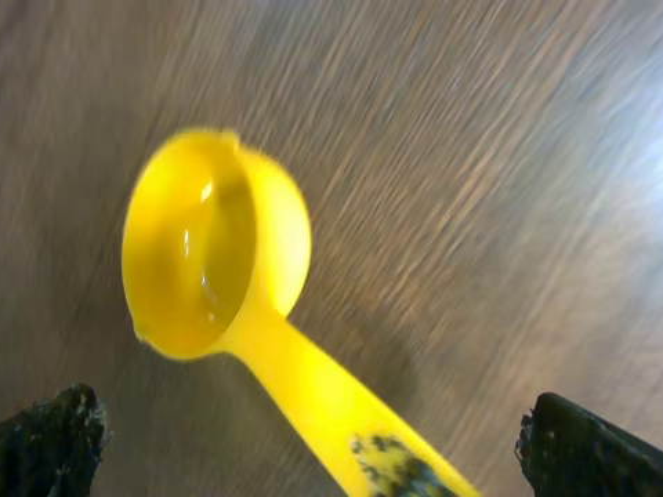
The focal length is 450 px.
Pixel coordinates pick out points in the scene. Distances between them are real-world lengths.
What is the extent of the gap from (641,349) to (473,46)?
0.329 feet

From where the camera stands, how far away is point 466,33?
133 millimetres

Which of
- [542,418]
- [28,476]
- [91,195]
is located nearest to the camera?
[28,476]

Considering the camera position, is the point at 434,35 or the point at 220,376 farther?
the point at 220,376

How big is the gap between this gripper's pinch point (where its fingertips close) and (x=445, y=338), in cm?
6.3

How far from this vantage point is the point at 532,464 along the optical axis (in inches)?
3.80

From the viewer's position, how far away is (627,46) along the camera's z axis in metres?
0.123

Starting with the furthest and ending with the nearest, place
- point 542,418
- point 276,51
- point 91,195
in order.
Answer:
1. point 91,195
2. point 276,51
3. point 542,418

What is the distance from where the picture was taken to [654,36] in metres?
0.121

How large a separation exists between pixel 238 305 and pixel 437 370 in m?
0.071

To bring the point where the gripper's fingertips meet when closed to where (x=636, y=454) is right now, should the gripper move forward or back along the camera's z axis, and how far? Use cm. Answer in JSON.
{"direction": "back", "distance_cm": 2.8}

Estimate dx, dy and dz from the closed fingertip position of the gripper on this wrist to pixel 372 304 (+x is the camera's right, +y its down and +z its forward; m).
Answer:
(0.016, -0.016, 0.054)

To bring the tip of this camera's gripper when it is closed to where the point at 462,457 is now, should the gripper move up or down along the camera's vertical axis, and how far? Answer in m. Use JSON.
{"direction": "down", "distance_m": 0.033}

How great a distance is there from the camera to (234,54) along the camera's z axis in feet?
0.501

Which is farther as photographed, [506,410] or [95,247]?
[95,247]

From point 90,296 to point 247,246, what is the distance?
0.075 meters

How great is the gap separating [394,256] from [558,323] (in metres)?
0.052

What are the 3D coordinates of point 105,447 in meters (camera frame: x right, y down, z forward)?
(-0.095, 0.084, 0.184)

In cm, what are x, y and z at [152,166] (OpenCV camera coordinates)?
(-6.1, -2.8, 15.1)

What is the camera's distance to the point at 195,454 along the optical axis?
6.77 inches

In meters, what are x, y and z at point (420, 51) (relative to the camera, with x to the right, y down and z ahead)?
(0.027, -0.060, 0.137)

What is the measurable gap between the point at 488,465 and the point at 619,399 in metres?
0.044

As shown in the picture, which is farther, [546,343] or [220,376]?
[220,376]

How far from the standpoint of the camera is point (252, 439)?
0.541ft

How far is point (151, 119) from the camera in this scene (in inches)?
6.44

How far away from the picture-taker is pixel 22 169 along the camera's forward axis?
0.595ft
